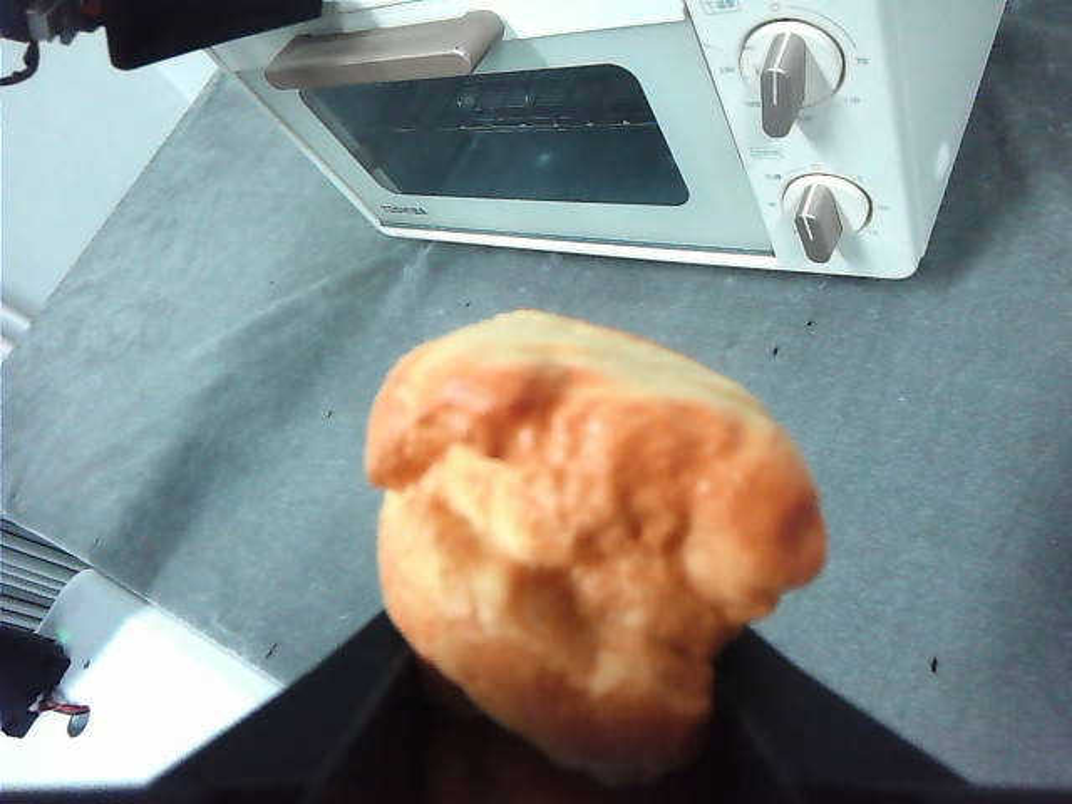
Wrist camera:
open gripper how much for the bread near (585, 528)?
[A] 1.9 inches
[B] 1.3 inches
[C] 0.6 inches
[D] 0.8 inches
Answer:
A
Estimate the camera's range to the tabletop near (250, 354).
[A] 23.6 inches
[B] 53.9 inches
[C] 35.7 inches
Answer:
A
